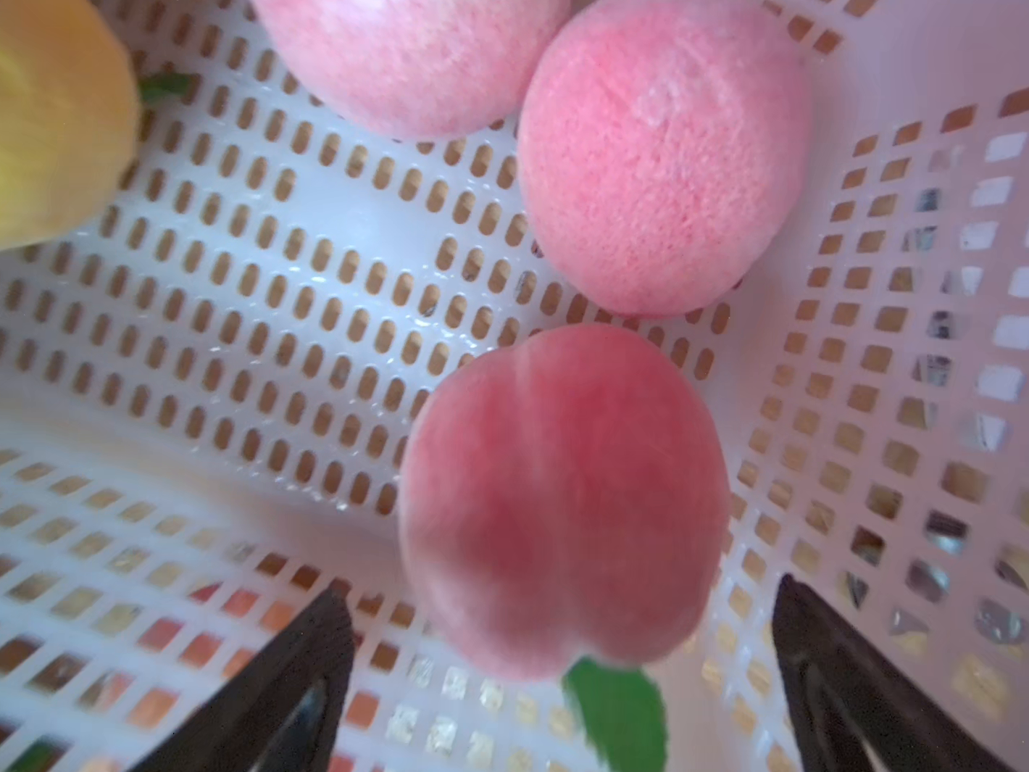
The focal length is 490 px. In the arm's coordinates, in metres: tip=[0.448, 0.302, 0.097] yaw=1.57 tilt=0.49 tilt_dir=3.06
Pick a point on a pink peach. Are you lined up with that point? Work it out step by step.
Pink peach: at (561, 499)
Going straight down, the gripper lands at: (567, 610)
Gap right in the image ≈ -0.001 m
Gap up in the image ≈ 0.021 m
Image right, in the arm's axes = (cos(yaw), sin(yaw)) = (cos(1.57), sin(1.57)) = (0.001, 1.000)
Image up, in the arm's axes = (-sin(yaw), cos(yaw)) = (-1.000, 0.001)
Move = gap right × image right + gap up × image up = -0.001 × (0.001, 1.000) + 0.021 × (-1.000, 0.001) = (-0.021, -0.001) m
Target = tip + move = (0.448, 0.302) + (-0.021, -0.001) = (0.427, 0.301) m
Distance to move = √((-0.021)² + (-0.001)²) = 0.021 m
Lined up (within 0.02 m)? 0.021 ≥ 0.02, so no
